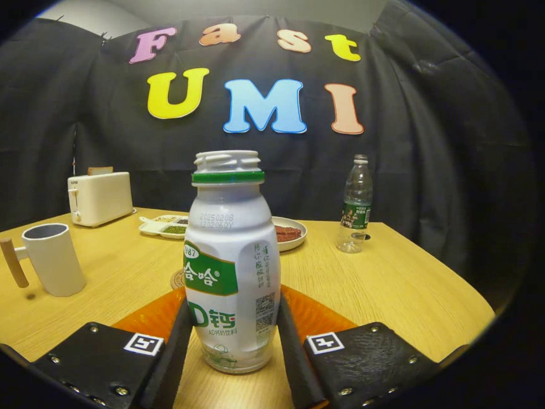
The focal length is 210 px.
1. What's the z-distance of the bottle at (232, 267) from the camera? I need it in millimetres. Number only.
92
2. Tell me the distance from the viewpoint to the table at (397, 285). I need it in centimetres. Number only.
27.6
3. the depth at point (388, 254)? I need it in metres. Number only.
0.416
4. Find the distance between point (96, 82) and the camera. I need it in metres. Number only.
0.685
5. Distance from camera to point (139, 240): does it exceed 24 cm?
yes
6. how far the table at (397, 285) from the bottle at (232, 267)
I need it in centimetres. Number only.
31.9
